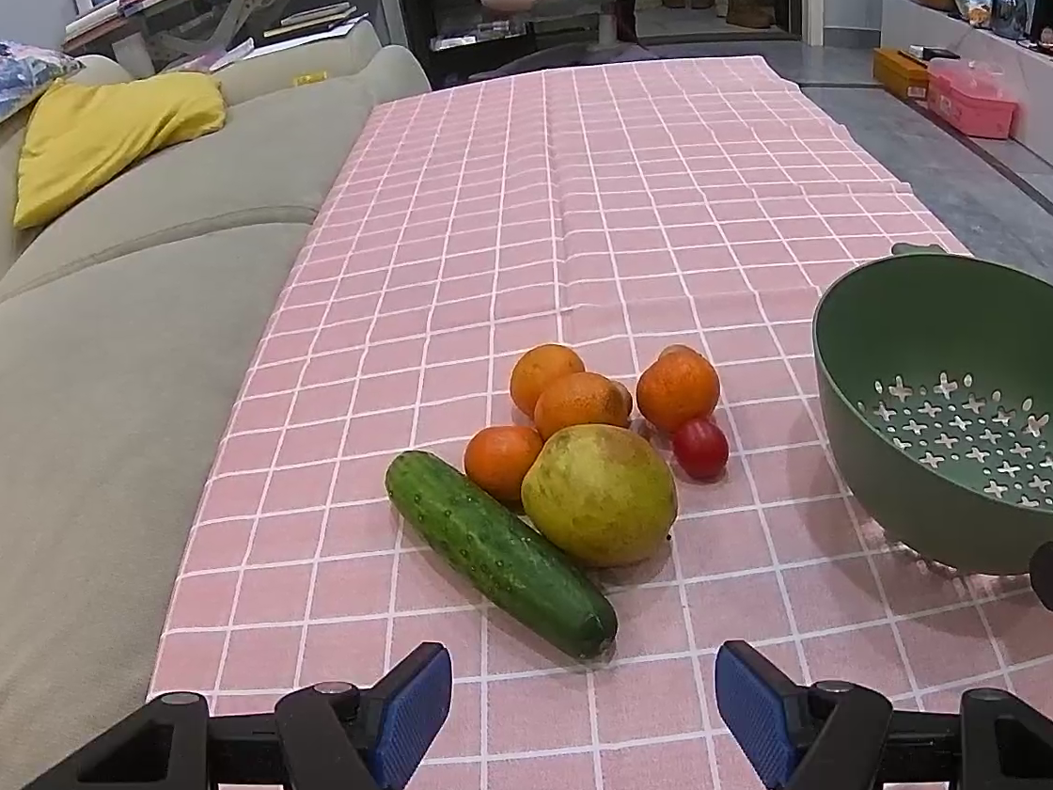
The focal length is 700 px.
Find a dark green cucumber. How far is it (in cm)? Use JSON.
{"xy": [499, 550], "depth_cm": 29.8}
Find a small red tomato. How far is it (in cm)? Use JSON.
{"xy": [699, 449], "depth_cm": 34.7}
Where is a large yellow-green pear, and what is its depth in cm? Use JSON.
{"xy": [598, 495], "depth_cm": 28.7}
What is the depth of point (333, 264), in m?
0.573
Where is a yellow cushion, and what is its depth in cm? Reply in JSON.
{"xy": [107, 135], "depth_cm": 90.1}
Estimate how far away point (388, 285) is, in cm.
53.0
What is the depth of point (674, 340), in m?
0.438
